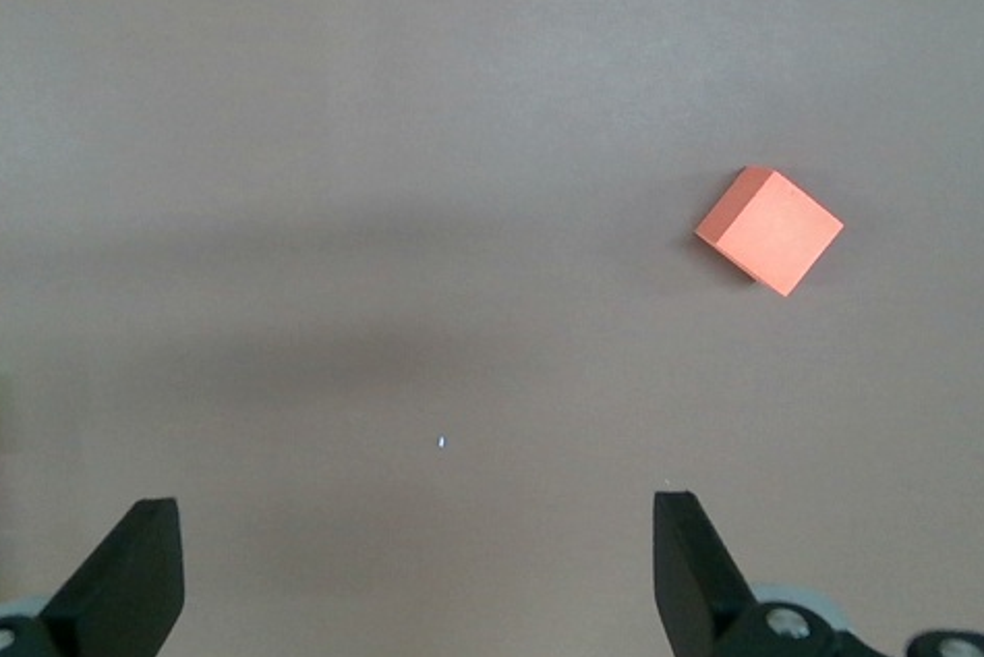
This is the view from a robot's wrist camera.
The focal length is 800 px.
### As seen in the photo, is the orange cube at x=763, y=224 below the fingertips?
no

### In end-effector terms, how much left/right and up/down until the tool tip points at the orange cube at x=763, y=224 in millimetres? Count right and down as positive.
(207, -12)

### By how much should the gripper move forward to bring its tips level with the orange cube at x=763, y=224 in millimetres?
365

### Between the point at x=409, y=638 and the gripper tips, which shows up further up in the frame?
the gripper tips

